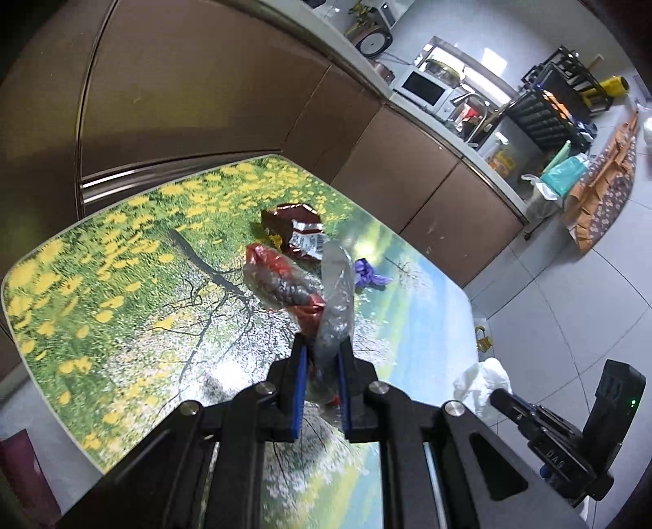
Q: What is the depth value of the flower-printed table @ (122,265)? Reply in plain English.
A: The camera is 18.4 cm from the flower-printed table @ (122,265).
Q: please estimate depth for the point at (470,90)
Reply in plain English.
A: The camera is 114.0 cm from the point at (470,90).
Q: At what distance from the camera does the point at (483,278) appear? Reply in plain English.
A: It's about 104.8 cm away.
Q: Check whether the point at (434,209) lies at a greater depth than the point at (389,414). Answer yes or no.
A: yes
